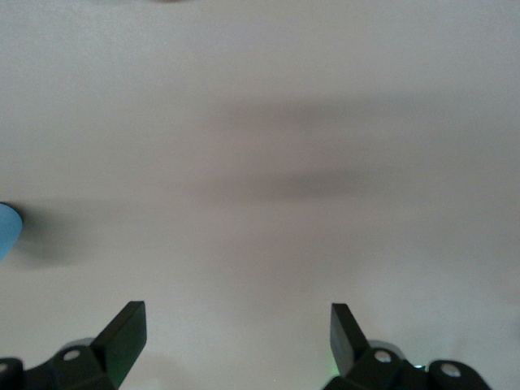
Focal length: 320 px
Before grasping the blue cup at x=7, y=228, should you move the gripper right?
nope
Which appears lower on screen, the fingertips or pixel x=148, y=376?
Pixel x=148, y=376.
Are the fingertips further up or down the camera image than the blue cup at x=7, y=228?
Down.
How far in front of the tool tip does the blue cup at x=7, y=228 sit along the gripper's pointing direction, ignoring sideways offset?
21.7 cm forward.
